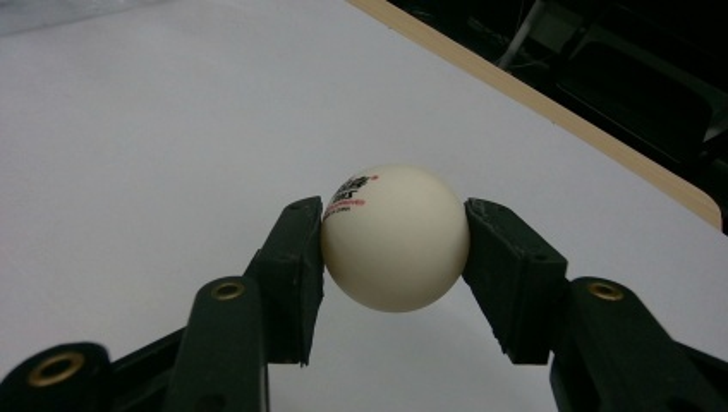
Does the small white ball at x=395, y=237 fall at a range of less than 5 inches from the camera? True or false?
true
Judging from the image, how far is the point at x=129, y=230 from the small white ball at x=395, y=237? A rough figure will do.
approximately 7 inches
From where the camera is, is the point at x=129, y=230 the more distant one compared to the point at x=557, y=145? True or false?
false
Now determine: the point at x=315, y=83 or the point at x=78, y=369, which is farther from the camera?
the point at x=315, y=83
